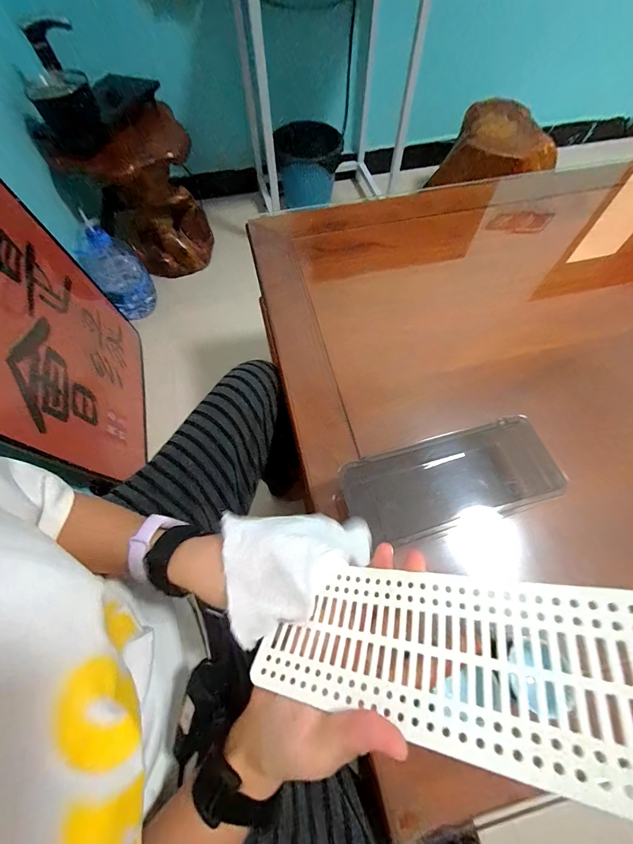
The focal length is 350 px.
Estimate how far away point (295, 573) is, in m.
0.254
